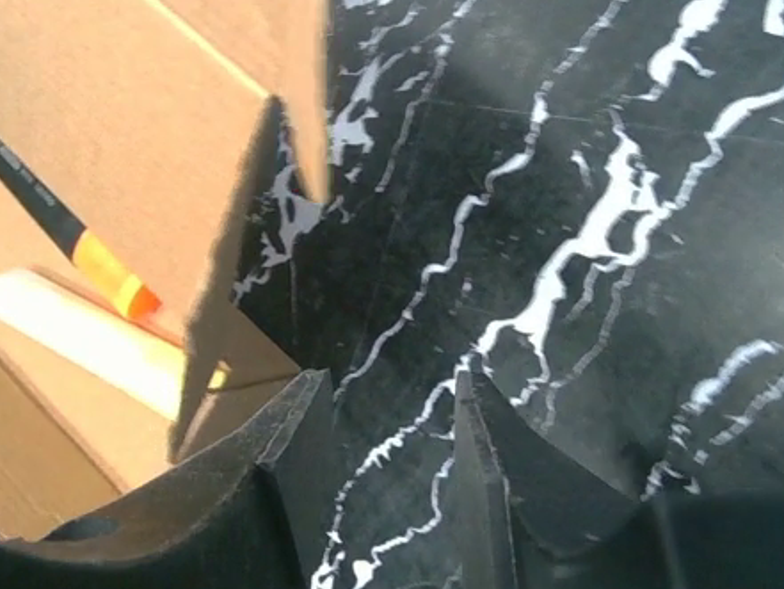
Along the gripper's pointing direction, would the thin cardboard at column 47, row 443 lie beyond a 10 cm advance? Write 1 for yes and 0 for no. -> 0
